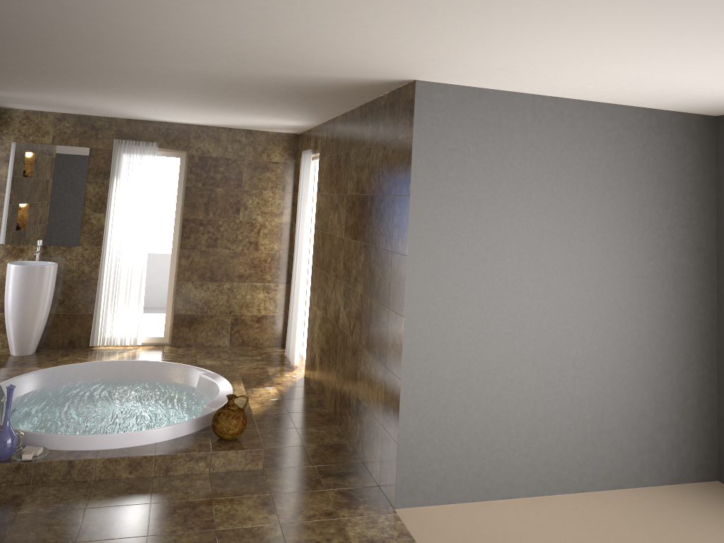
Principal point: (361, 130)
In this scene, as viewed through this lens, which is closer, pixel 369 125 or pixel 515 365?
pixel 515 365

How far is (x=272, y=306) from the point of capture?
714cm

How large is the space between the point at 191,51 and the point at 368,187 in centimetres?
173

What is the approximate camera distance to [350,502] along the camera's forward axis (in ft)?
11.6

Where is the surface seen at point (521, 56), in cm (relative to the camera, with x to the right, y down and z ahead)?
(79, -37, 305)

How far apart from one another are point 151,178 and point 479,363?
448 cm

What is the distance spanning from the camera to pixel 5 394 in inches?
180

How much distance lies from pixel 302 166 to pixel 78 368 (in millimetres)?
2876

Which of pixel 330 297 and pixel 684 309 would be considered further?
pixel 330 297

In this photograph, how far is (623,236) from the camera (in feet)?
13.5

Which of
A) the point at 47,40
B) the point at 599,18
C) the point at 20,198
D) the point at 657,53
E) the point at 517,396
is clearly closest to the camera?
the point at 599,18

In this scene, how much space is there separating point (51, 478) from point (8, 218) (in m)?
3.63

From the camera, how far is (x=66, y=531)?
10.1ft

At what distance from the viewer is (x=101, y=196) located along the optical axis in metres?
6.73

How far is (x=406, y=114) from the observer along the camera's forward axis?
3.89 meters

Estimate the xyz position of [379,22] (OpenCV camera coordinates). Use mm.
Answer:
(74, -464, 2626)

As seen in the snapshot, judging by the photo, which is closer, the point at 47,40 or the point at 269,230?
the point at 47,40

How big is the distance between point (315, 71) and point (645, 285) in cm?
264

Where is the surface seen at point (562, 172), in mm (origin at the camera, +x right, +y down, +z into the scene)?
(1317, 275, 4015)

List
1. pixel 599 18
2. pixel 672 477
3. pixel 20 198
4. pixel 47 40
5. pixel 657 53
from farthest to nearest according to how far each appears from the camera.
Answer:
pixel 20 198
pixel 672 477
pixel 47 40
pixel 657 53
pixel 599 18

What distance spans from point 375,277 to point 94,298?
155 inches

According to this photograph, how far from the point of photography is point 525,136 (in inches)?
156

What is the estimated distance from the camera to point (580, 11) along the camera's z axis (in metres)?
2.32
